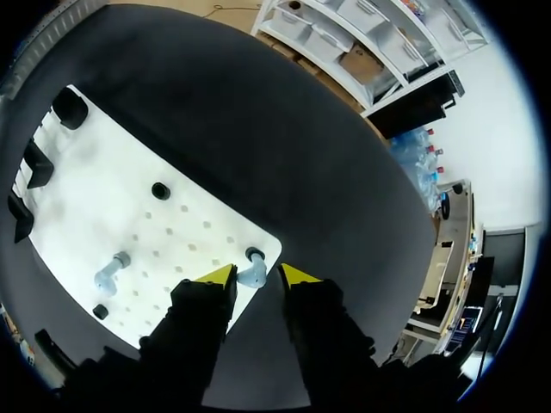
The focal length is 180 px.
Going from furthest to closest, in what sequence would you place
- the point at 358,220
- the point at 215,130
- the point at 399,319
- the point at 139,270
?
1. the point at 399,319
2. the point at 358,220
3. the point at 215,130
4. the point at 139,270

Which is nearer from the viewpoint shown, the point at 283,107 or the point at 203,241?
the point at 203,241

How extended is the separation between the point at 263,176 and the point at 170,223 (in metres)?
0.08

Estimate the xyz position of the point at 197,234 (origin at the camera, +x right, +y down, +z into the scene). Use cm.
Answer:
(-4.7, 2.4, 12.2)

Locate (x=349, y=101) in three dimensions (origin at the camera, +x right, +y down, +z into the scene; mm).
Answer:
(723, -844, 1251)

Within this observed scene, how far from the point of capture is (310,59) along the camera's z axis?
3.462 feet

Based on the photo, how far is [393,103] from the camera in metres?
1.01

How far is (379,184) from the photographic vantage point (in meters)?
0.20

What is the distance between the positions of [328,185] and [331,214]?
29 mm

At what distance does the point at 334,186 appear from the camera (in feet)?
0.57

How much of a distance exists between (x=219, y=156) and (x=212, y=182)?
0.073 ft

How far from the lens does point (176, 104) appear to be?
129mm

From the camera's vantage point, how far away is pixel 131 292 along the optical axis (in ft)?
0.32

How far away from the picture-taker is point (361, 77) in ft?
3.45

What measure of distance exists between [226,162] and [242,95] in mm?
68

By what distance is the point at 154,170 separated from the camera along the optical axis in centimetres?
11.5

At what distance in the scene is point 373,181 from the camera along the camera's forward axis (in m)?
0.20

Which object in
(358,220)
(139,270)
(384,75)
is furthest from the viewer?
(384,75)

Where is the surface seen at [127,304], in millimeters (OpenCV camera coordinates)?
(-107, 82, 95)

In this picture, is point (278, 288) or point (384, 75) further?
point (384, 75)

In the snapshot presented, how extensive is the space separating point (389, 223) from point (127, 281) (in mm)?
293

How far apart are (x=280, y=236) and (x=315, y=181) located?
6.1 centimetres
